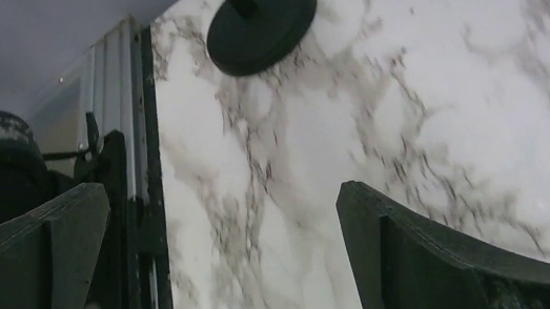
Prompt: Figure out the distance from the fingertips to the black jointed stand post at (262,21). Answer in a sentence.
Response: The gap between the jaw tips and the black jointed stand post at (262,21) is about 0.239m.

